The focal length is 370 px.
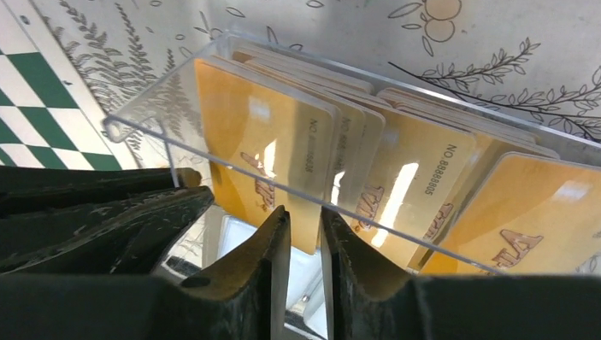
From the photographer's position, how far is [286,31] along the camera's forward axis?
0.135 m

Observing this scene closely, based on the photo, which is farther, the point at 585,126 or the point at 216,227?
the point at 216,227

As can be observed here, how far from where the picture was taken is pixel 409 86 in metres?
0.128

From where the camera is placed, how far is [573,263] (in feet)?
0.461

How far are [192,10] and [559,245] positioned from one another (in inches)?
6.51

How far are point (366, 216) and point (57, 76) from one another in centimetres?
19.3

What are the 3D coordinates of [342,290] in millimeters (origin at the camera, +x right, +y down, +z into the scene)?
(9, 27, 83)

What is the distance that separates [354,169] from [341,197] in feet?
0.053

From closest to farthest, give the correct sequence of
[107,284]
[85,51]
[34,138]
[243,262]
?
[107,284], [243,262], [85,51], [34,138]

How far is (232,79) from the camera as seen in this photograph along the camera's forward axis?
4.92 inches

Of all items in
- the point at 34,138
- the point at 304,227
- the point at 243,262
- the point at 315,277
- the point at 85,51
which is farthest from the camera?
the point at 34,138

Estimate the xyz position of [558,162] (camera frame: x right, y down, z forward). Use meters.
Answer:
(0.078, -0.002, 0.109)

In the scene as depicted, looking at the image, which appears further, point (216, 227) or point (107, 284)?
point (216, 227)

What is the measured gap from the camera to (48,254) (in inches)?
4.11

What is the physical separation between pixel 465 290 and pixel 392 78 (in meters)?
0.107

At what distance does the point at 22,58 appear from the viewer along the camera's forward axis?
0.217 metres

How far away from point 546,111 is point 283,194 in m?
0.098

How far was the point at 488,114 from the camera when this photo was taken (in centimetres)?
12.4

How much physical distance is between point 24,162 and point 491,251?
0.369 meters

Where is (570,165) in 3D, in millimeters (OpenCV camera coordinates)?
(81, -1, 109)

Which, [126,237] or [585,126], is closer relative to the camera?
[585,126]

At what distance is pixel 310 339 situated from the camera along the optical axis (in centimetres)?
33.6

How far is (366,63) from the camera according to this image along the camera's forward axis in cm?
13.0
